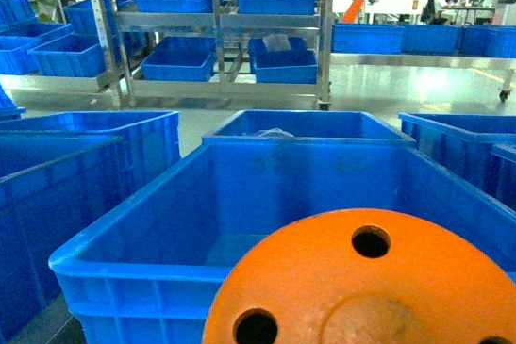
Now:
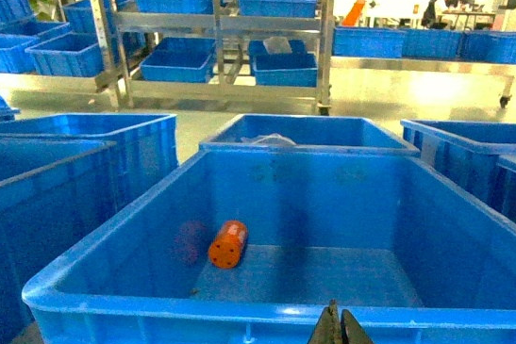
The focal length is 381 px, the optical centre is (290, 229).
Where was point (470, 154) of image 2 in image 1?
[465, 143]
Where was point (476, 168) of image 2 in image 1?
[472, 157]
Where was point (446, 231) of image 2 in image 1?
[440, 214]
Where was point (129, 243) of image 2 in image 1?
[140, 225]
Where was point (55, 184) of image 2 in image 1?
[66, 175]
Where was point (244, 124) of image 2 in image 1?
[245, 120]
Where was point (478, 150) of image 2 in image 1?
[473, 140]
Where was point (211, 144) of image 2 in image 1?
[214, 137]
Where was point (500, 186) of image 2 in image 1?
[495, 173]
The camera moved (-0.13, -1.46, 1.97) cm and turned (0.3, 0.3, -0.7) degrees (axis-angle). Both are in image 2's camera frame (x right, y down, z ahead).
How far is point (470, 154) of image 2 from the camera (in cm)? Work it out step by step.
Same point in image 1: (465, 143)
Lens distortion: small
With the camera's turn undone = (465, 143) rotated by (-0.3, -0.3, 0.7) degrees = (463, 147)
Disparity in x = 463 − 470 = -7 px, too small to triangulate
Depth by eye ≈ 63.5 cm
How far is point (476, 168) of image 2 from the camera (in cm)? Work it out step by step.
Same point in image 1: (472, 157)
Lens distortion: small
With the camera's turn undone = (472, 157) rotated by (-0.3, -0.3, 0.7) degrees = (470, 161)
Disparity in y = 161 − 168 = -7 px, too small to triangulate
Depth by eye ≈ 62.6 cm
